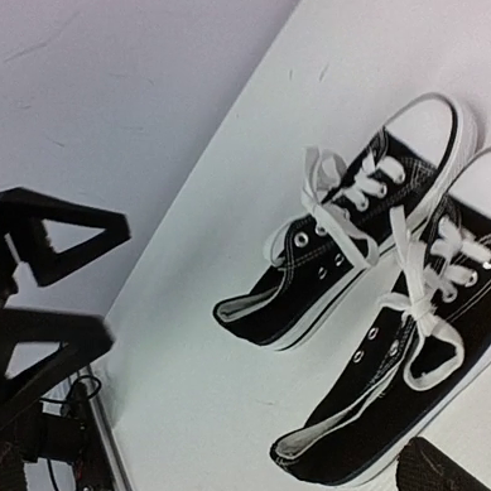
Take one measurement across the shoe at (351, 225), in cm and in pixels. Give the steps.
Actual span ≈ 7.8 cm
Endpoints: (305, 178), (381, 256)
Span in pixels = √((381 - 305)² + (256 - 178)²) = 109 px
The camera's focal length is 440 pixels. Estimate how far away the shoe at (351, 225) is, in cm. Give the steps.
Depth = focal length × actual span / span in pixels = 440 × 7.8 / 109 = 31.5 cm
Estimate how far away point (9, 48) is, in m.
0.473
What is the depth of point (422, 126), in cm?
28.0
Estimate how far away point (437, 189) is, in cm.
27.0
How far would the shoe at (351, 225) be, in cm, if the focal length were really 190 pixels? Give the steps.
Depth = focal length × actual span / span in pixels = 190 × 7.8 / 109 = 13.6 cm
